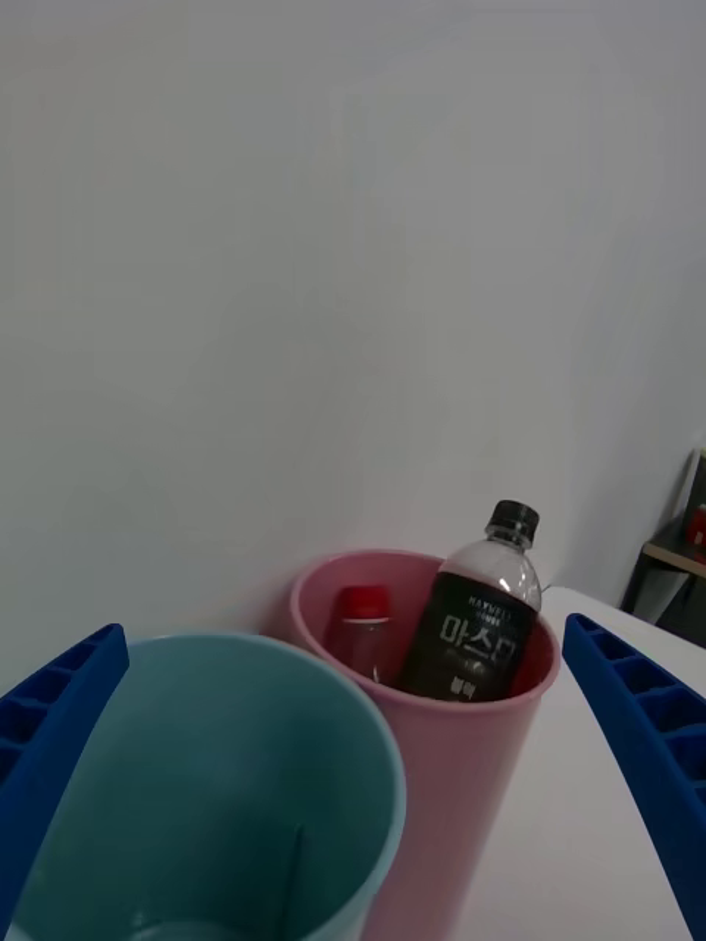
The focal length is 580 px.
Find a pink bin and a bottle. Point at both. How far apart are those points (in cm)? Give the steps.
Pink bin: pixel (456, 769), depth ≈ 30.2 cm
Bottle: pixel (478, 619), depth ≈ 34.1 cm
Offset in the image plane ≈ 7.2 cm
Depth offset = 34.1 - 30.2 = 3.9 cm
Total distance = sqrt(offset in the image plane^2 + depth offset^2) = sqrt(7.2^2 + 3.9^2) = 8.2 cm
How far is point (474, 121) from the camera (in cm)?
37.2
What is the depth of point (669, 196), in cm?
69.4
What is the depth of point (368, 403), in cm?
38.7
